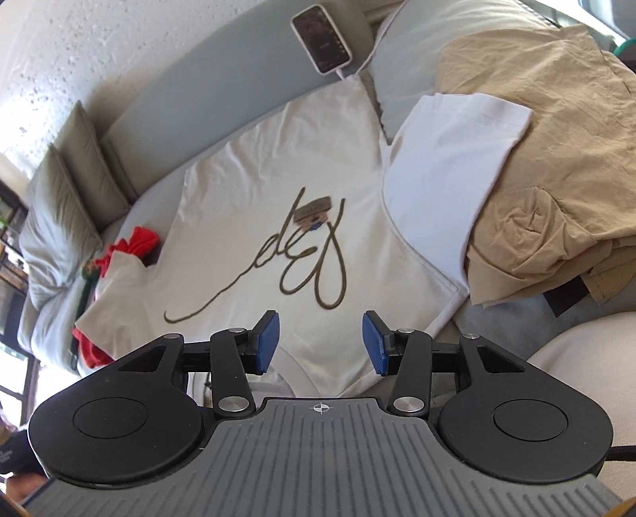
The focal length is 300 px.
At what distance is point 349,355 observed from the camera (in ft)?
0.737

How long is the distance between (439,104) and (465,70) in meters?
0.054

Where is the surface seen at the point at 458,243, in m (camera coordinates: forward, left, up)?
(0.194, -0.093, 0.006)

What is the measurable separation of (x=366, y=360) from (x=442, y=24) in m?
0.477

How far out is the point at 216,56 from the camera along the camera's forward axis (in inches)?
22.99

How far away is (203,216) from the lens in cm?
49.5

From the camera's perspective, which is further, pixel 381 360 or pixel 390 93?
pixel 390 93

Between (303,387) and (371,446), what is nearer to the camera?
(371,446)

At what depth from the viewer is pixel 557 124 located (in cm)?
14.5

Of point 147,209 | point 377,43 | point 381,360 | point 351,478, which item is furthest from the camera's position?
point 147,209

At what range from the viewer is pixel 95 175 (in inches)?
30.12

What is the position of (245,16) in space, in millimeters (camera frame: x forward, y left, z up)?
(518, 190, 562)

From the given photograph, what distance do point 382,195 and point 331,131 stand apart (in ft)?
0.676

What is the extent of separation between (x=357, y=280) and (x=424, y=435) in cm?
20.6

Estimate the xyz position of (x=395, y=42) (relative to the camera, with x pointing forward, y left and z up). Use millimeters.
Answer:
(424, -126, 378)

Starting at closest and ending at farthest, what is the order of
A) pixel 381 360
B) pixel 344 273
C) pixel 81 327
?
pixel 381 360, pixel 344 273, pixel 81 327

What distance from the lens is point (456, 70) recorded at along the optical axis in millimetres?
237

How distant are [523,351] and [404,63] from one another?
415mm

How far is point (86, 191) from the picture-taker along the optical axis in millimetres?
767

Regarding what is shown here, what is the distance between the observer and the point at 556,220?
13.3 cm

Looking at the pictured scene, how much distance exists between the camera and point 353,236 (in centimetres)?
28.0

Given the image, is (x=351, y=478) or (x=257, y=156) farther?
(x=257, y=156)

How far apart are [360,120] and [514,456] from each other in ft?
1.503
